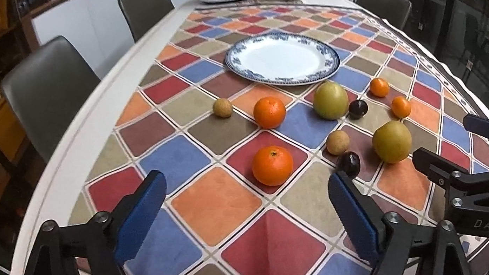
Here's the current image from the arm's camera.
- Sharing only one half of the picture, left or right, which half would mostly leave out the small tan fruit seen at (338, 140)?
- Left
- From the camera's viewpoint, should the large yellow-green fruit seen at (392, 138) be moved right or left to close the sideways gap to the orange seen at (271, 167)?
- Left
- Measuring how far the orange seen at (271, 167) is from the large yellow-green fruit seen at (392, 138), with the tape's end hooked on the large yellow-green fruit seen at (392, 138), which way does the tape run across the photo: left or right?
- Left
